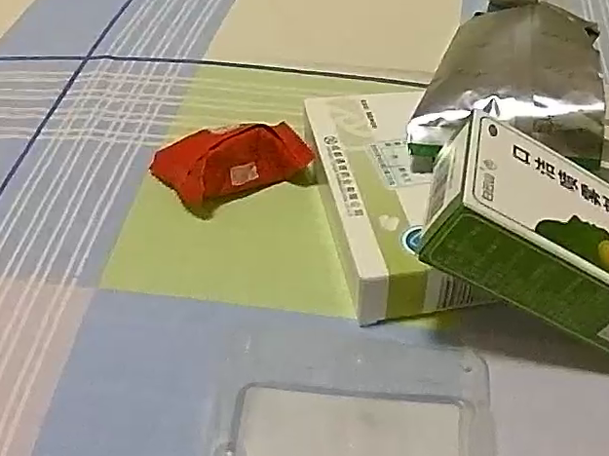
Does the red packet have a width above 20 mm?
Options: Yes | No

Yes

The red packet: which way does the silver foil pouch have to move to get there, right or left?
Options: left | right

left

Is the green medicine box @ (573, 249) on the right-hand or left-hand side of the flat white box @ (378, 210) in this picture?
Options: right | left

right

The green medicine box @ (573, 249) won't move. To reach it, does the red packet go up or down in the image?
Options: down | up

down

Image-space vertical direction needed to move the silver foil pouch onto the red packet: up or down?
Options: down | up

down

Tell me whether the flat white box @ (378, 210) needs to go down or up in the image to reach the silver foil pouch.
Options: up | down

up

